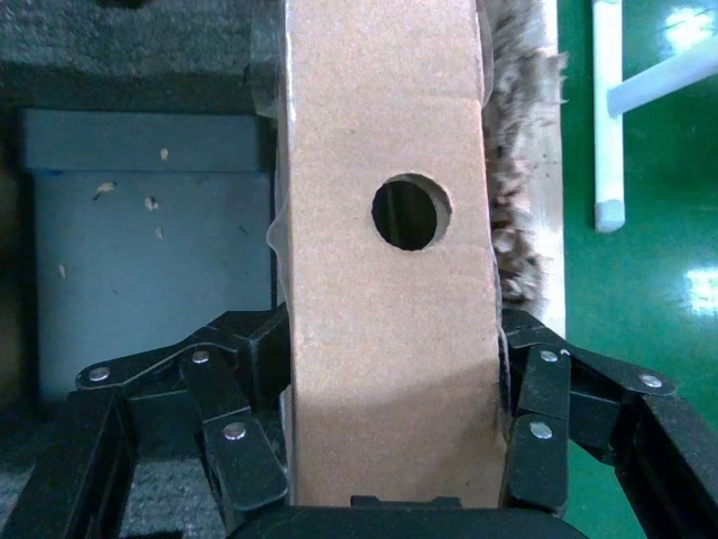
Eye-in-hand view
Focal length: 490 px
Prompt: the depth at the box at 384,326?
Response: 0.118 m

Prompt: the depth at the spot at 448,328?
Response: 0.120 m

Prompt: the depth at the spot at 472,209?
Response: 0.123 m

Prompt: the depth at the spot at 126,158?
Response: 0.320 m

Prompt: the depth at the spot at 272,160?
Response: 0.338 m

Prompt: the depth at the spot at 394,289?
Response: 0.119 m

